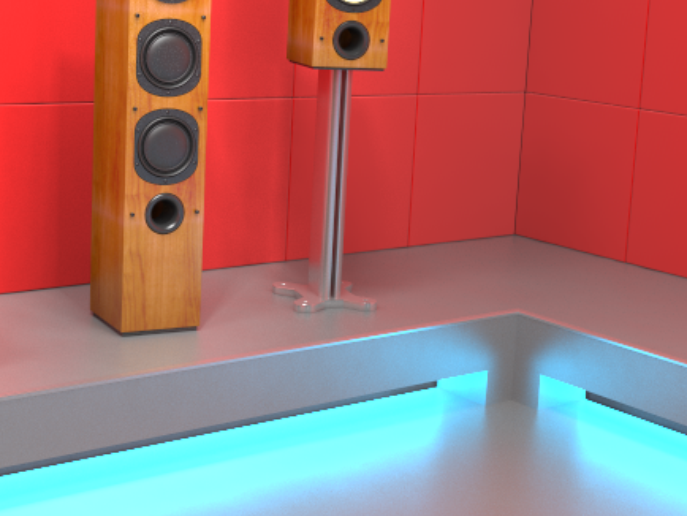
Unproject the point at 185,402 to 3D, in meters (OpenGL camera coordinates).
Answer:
(-0.35, -0.33, -3.17)

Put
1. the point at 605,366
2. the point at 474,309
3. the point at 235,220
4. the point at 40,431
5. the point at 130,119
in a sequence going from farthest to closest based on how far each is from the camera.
the point at 235,220
the point at 474,309
the point at 605,366
the point at 130,119
the point at 40,431

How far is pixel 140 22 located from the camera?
3.22 m

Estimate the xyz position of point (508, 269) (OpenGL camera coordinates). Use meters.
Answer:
(0.51, -0.04, -4.34)

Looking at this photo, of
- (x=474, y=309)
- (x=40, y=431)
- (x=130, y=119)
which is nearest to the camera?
(x=40, y=431)

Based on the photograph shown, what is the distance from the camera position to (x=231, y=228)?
4.13 meters

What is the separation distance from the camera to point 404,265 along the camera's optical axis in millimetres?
4328

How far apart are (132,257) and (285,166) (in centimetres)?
98

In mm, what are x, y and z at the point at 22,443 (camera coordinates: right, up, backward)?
(-665, -385, -2930)

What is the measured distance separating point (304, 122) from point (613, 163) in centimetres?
104

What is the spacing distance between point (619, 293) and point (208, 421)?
56.9 inches

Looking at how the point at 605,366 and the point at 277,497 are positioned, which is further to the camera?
the point at 605,366

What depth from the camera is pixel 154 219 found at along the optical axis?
3429 mm

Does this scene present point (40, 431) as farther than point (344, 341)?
No

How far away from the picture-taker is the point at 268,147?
164 inches

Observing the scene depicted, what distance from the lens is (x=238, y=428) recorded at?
353 cm

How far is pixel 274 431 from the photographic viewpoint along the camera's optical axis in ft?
11.5

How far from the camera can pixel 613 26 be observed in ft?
14.7

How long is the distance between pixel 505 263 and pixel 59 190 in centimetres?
145

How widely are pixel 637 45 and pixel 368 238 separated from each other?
105 cm

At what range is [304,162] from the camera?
14.0ft

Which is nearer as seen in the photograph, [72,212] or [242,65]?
[72,212]

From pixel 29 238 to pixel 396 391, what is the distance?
1.07m
